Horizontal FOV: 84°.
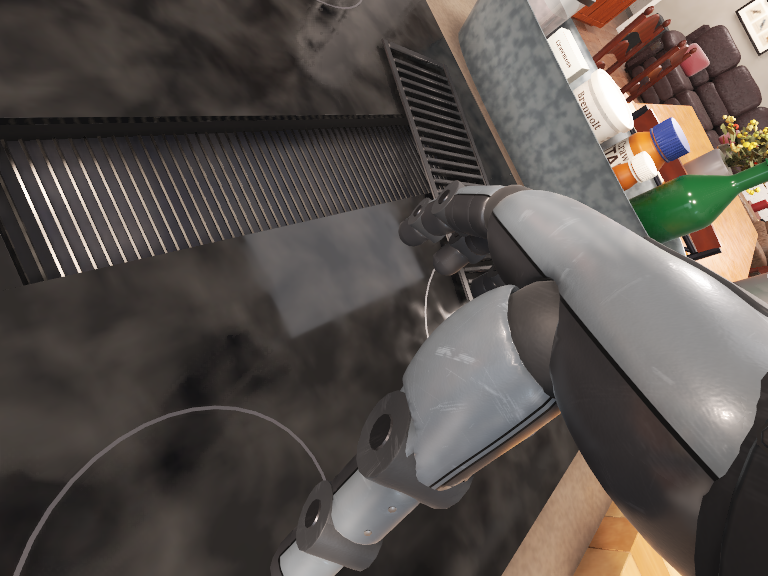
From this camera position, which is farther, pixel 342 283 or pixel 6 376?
pixel 342 283

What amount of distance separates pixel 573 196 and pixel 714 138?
6338mm

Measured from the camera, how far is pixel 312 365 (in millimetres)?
289

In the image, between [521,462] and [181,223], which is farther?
[521,462]

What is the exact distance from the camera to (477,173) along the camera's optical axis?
1.683 feet

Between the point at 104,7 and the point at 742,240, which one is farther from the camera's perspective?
the point at 742,240

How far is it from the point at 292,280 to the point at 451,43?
1.584 feet

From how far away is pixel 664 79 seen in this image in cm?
535.2

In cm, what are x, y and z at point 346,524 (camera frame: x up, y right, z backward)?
(-6.1, -1.0, -10.8)

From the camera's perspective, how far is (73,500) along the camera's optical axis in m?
0.192

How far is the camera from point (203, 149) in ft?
1.030

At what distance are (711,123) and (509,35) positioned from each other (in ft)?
22.106

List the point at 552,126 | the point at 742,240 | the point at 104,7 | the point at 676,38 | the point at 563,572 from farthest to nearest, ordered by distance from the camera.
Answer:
the point at 676,38 → the point at 742,240 → the point at 552,126 → the point at 563,572 → the point at 104,7

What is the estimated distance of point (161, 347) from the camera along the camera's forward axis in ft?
0.771

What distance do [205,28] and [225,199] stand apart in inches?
5.42

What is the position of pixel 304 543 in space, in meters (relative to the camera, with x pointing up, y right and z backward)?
(-0.068, -0.021, -0.113)

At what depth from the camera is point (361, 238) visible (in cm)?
35.7

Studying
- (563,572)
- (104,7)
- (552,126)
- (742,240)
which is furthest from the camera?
(742,240)

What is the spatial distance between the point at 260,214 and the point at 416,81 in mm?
281

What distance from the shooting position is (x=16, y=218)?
22.9 cm

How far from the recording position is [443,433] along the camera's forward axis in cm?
9.1

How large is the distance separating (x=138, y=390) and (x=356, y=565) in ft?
0.534

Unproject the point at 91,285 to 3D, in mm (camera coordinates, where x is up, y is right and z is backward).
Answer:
(1, -155, -224)
